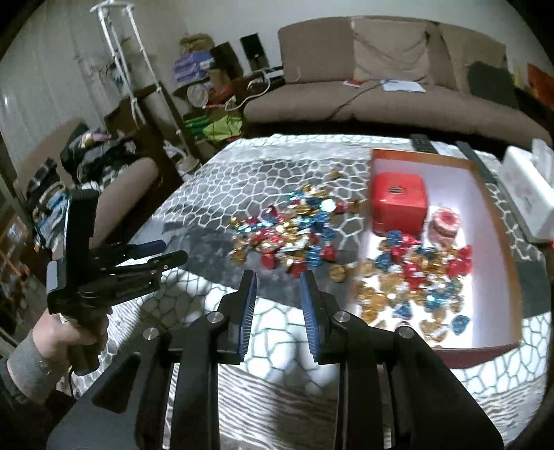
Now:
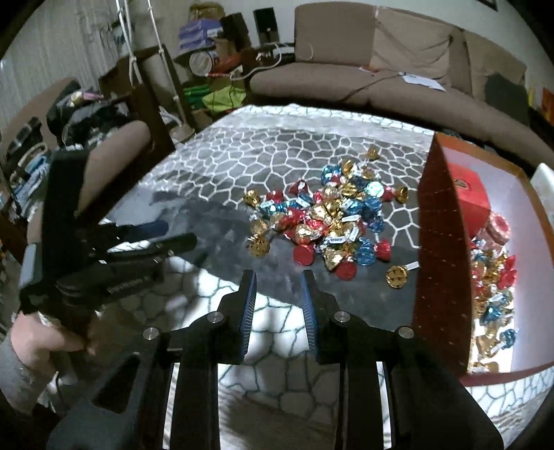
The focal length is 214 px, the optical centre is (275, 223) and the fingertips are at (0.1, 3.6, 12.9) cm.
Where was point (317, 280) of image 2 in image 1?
[277, 279]
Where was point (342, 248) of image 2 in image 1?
[297, 254]
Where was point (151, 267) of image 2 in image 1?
[148, 277]
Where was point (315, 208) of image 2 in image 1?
[276, 227]
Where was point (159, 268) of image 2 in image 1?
[154, 278]
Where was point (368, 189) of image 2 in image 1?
[321, 206]
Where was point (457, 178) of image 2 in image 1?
[390, 186]
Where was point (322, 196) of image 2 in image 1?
[284, 216]
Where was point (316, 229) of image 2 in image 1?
[276, 242]
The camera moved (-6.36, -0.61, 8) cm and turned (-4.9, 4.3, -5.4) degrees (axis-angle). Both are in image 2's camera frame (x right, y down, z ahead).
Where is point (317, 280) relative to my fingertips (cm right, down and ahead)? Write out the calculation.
In image 1: (277, 279)
Lens distortion: small
With the camera's turn undone = (277, 279) rotated by (4.9, -4.3, 5.4) degrees = (257, 259)
Parallax in x = 257 − 317 = -60 px
Pixels from centre = 257 − 275 = -18 px
Depth = (focal length × move right − pixels from centre × move ahead) ÷ parallax = (214 × (-6.36) − (-18) × 8) ÷ (-60) = (-1361.04 − (-144)) ÷ (-60) = -1217.04 ÷ (-60) = 20.3 cm
Right of the camera ≈ 4.1 cm
Down from the camera ≈ 5.6 cm
Offset = (right, down, depth) − fingertips = (4.1, 5.6, 20.3) − (0.1, 3.6, 12.9) = (4.0, 2.0, 7.4) cm
Would closing now pinch that exact spot? no
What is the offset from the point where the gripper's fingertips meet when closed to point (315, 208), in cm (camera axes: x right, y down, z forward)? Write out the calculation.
In image 1: (276, 227)
Lens distortion: small
With the camera's turn undone = (276, 227) rotated by (4.9, -4.3, 5.4) degrees = (260, 208)
Parallax in x = 260 − 315 = -55 px
Pixels from centre = 260 − 275 = -15 px
Depth = (focal length × move right − pixels from centre × move ahead) ÷ parallax = (214 × (-6.36) − (-15) × 8) ÷ (-55) = (-1361.04 − (-120)) ÷ (-55) = -1241.04 ÷ (-55) = 22.6 cm
Right of the camera = (x − centre x) × depth ÷ focal length = (315 − 275) × 22.6 ÷ 214 = 4.2 cm
Down from the camera = (y − centre y) × depth ÷ focal length = (208 − 223) × 22.6 ÷ 214 = -1.6 cm
Offset = (right, down, depth) − fingertips = (4.2, -1.6, 22.6) − (0.1, 3.6, 12.9) = (4.1, -5.2, 9.7) cm
Would closing now pinch that exact spot? no
